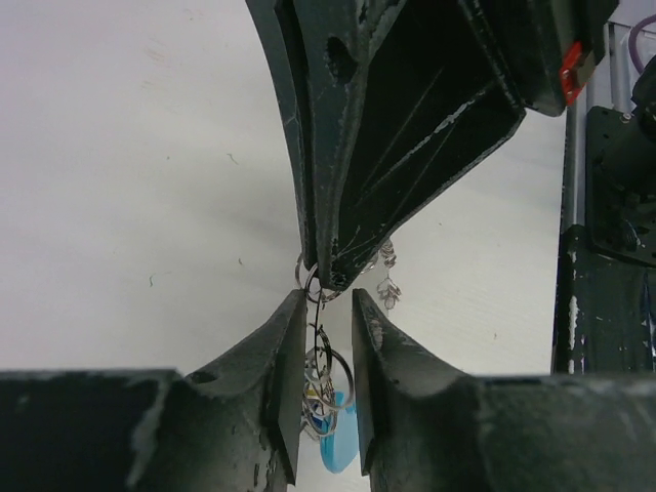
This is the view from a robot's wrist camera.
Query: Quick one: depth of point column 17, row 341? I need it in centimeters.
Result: 27.3 cm
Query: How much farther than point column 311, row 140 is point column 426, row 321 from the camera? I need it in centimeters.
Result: 20.2 cm
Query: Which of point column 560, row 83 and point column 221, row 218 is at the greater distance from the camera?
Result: Point column 221, row 218
